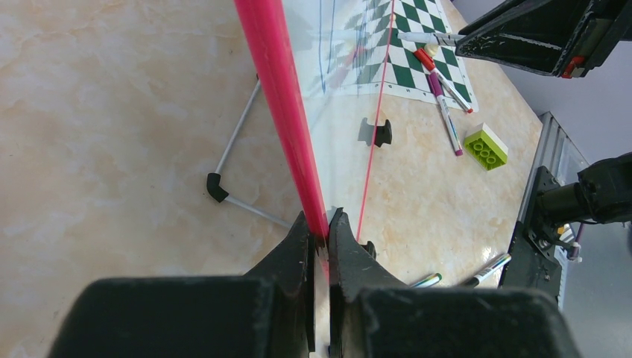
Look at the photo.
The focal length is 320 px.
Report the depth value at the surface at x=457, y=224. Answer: Looking through the camera, the surface at x=457, y=224 is about 432 millimeters away.
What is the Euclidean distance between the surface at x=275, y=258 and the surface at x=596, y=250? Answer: The segment joining the surface at x=275, y=258 and the surface at x=596, y=250 has a length of 789 millimeters.
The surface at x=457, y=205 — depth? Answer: Along the camera's viewing axis, the surface at x=457, y=205 is 446 millimeters out.
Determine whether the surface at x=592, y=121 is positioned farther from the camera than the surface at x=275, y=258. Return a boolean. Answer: true
